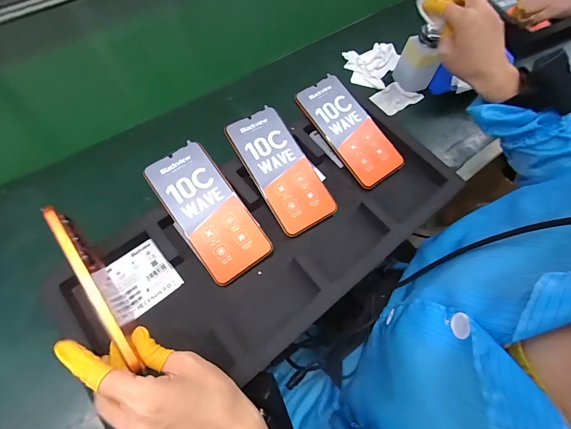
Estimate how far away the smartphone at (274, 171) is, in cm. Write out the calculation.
Edge pixels: (251, 115), (317, 224)
True size across the view ≈ 16.8 cm
Size in the image = √((317 - 251)² + (224 - 115)²) = 127 px
Focal length ≈ 310 px
Distance = focal length × true size / size in the image = 310 × 16.8 / 127 = 41.0 cm
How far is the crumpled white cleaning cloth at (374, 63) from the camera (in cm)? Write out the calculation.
Edge pixels: (341, 55), (400, 55)
True size across the view ≈ 11.2 cm
Size in the image = 400 - 341 = 59 px
Distance = focal length × true size / size in the image = 310 × 11.2 / 59 = 58.8 cm
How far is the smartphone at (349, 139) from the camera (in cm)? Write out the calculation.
Edge pixels: (310, 86), (385, 178)
True size across the view ≈ 17.0 cm
Size in the image = √((385 - 310)² + (178 - 86)²) = 119 px
Distance = focal length × true size / size in the image = 310 × 17.0 / 119 = 44.3 cm
